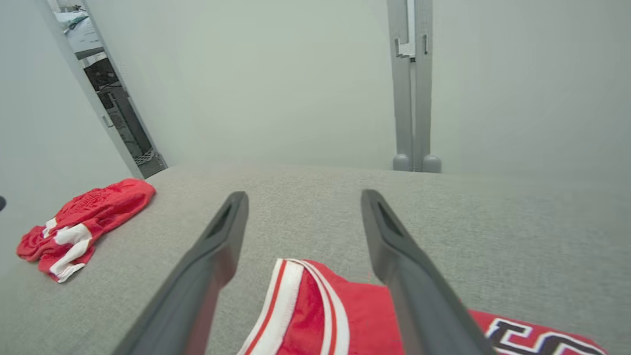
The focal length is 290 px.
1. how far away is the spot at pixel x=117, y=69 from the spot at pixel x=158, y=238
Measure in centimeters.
Somewhere around 89.3 centimeters.
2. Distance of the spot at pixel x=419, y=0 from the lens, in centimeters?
53.9 centimeters from the camera.
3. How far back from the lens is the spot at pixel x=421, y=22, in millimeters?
The spot at pixel x=421, y=22 sits about 557 millimeters away.
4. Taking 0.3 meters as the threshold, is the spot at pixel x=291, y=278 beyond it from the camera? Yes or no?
No
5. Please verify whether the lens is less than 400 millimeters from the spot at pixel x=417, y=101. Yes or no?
No
